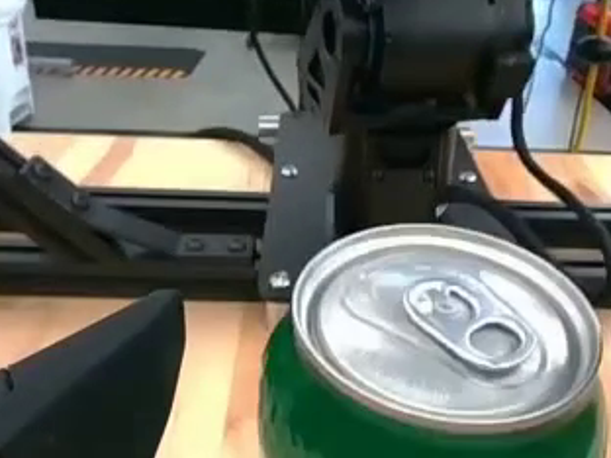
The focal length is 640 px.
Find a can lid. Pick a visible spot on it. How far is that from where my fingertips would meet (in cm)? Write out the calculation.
Where the fingertips would meet: at (408, 312), depth ≈ 10.9 cm
Can lid: at (451, 327), depth ≈ 10.9 cm
Forward = object depth − fingertip depth = 10.9 − 10.9 = 0.0 cm
Right of the fingertips ≈ 0.7 cm
Down from the fingertips ≈ 0.3 cm
Distance = √(forward² + right² + down²) = √(0.0² + 0.7² + 0.3²) = 0.8 cm
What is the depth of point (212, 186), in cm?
40.3
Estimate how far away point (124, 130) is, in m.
2.407
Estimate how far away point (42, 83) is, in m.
2.807
